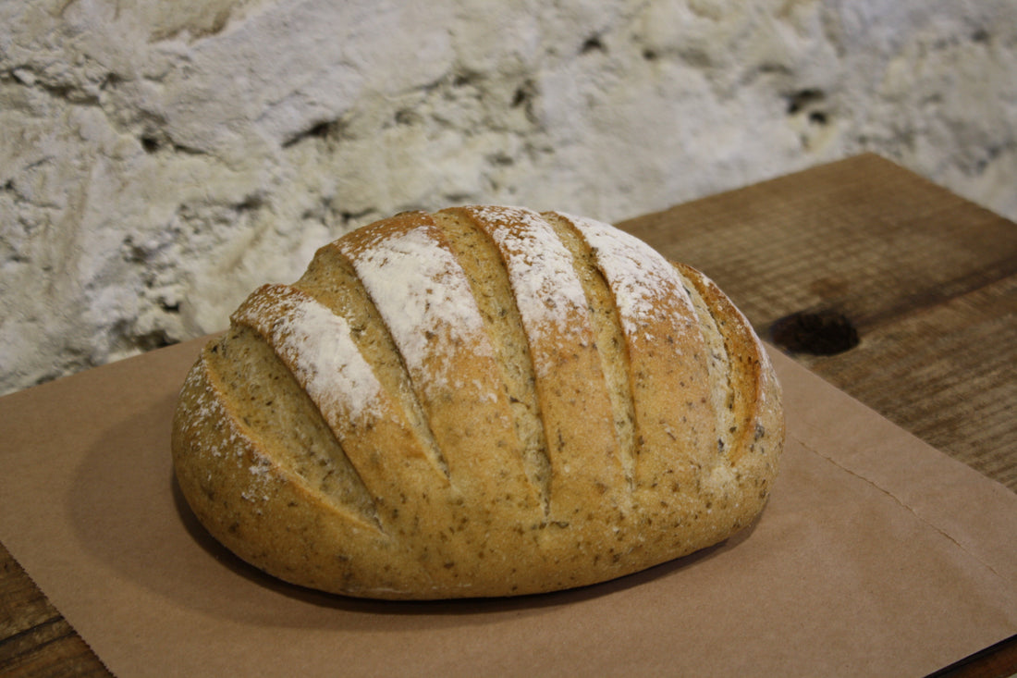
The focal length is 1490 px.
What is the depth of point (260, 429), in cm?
59.6
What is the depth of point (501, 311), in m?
0.606
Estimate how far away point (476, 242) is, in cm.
63.4
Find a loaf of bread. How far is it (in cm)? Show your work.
Position in the image: (478, 411)
Endpoints: (173, 436), (778, 390)
Span in the image = sqrt((778 - 173)**2 + (436 - 390)**2) = 607 px
Actual span ~ 24.0 cm
Distance from the camera = focal length * actual span / span in the image = 1490 * 24.0 / 607 = 58.9 cm
